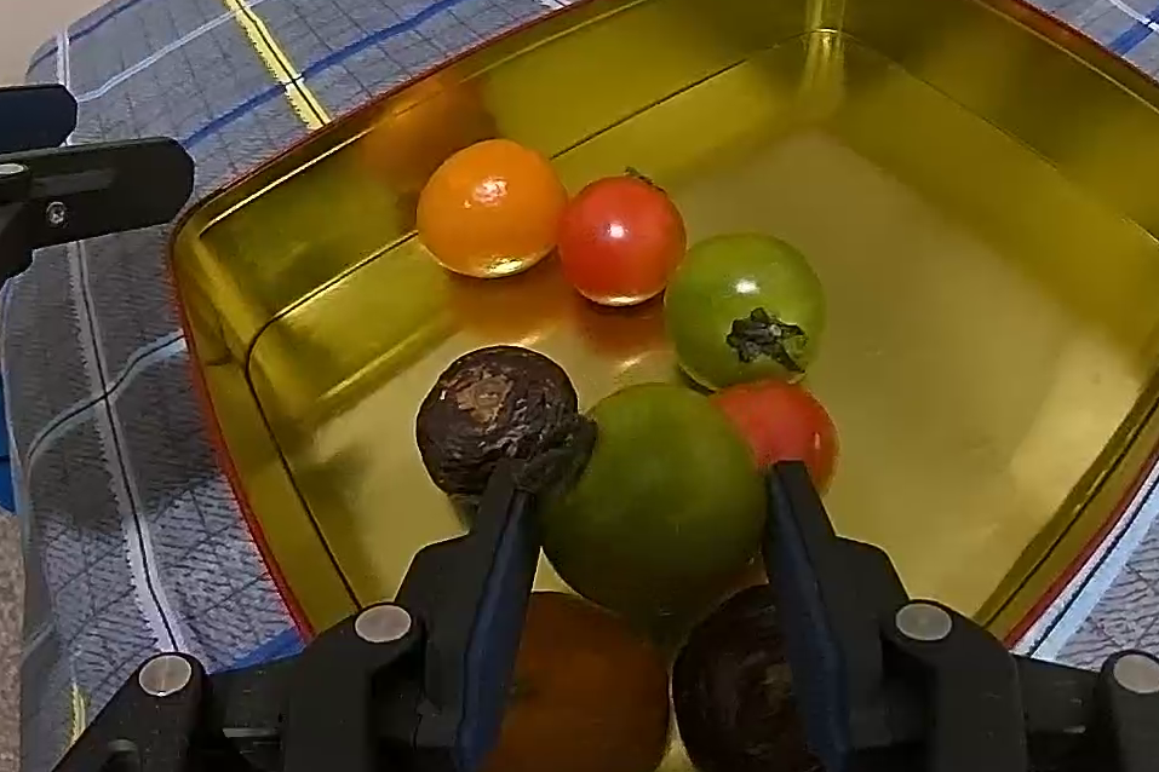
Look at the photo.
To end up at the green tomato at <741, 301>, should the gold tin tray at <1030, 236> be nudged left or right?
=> left
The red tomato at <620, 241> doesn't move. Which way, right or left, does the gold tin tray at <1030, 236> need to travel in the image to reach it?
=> left
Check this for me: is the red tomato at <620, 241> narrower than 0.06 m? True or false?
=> true
